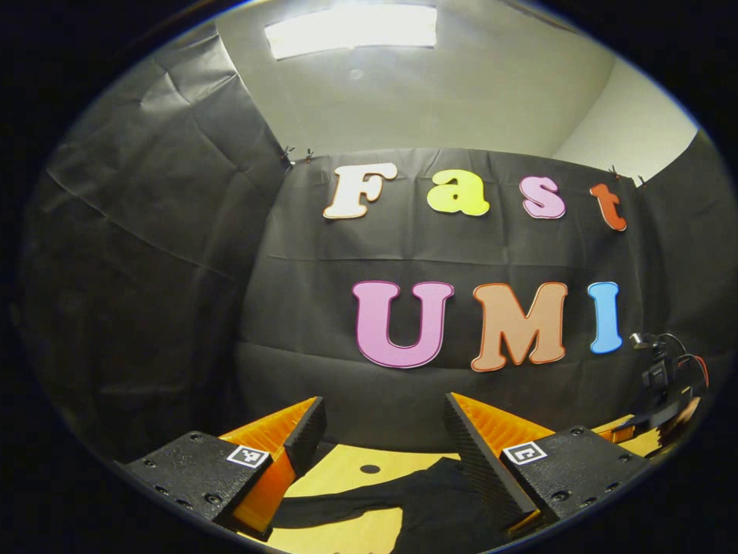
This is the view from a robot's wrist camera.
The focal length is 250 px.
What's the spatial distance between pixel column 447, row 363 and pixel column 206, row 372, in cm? Roughly 70.8 centimetres.
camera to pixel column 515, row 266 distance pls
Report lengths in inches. Close to 26.3 inches.
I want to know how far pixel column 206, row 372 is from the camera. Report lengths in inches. It's 21.3 inches away.
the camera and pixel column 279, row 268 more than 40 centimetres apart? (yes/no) Yes.
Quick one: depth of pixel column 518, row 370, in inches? Somewhere near 22.7 inches.
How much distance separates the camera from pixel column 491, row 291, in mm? 661 millimetres from the camera.
